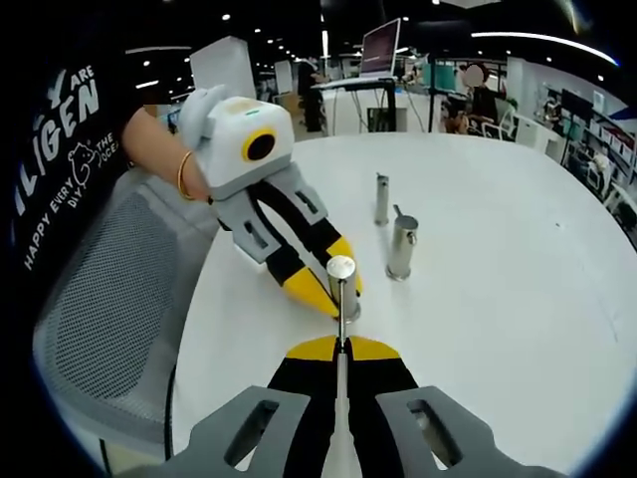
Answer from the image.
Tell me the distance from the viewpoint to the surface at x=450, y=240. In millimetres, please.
Roughly 225 millimetres.

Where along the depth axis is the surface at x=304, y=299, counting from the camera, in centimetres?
Roughly 14.6 centimetres.

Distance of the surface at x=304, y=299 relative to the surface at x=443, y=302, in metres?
Roughly 0.127 metres.

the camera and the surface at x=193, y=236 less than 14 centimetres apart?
No.

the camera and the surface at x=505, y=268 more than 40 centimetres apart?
No.

